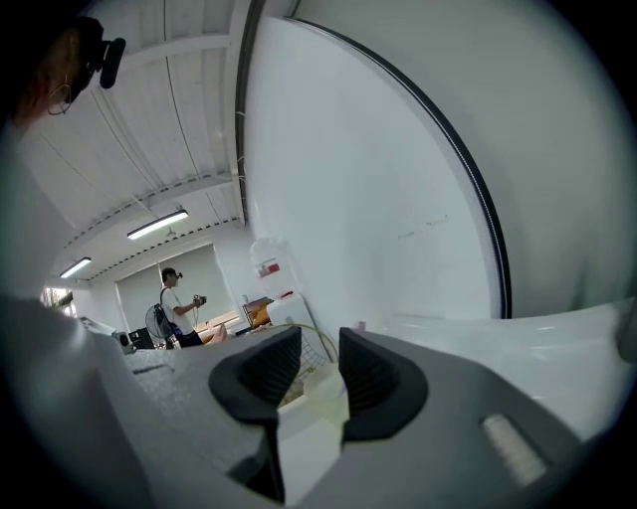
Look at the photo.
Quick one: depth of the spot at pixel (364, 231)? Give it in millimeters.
378
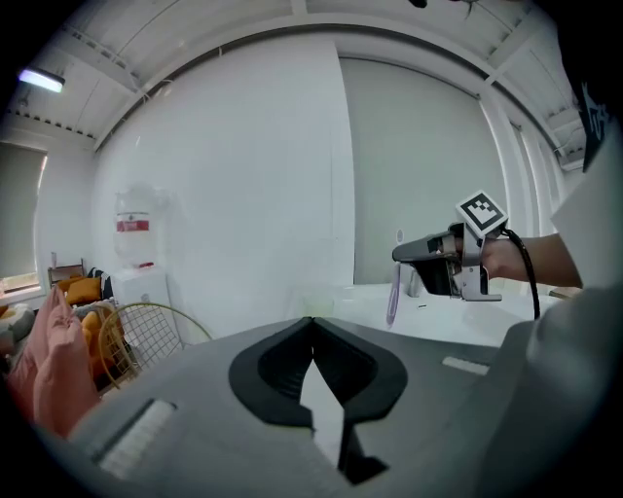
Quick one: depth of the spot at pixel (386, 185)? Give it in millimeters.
717
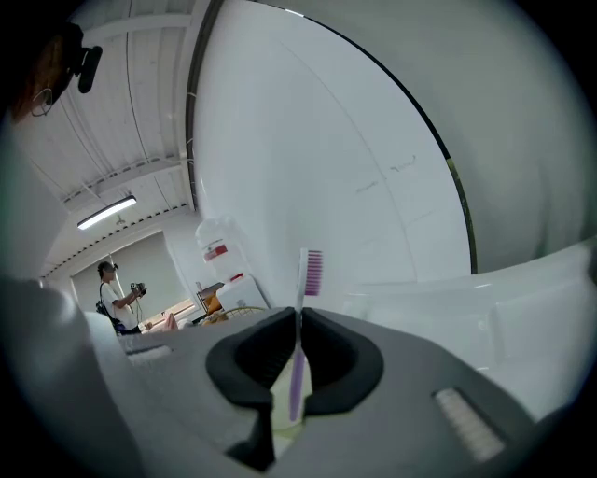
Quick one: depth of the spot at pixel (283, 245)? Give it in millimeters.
505
